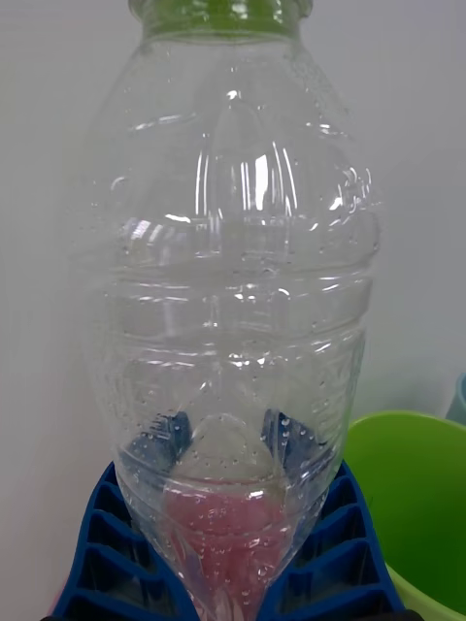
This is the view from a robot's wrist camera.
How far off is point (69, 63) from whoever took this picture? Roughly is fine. 23 cm
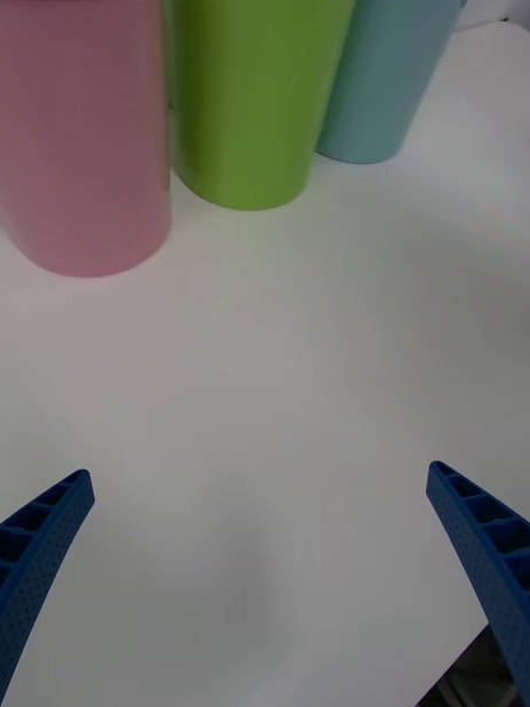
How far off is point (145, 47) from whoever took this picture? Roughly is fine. 27 cm
